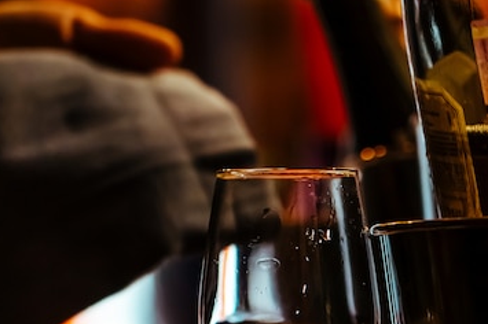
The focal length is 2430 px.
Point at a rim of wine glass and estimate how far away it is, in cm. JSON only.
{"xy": [286, 173], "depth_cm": 95.3}
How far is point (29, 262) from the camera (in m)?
1.220
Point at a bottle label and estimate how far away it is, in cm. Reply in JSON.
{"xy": [448, 151], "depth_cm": 96.7}
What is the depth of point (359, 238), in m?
0.960
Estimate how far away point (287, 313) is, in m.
0.936
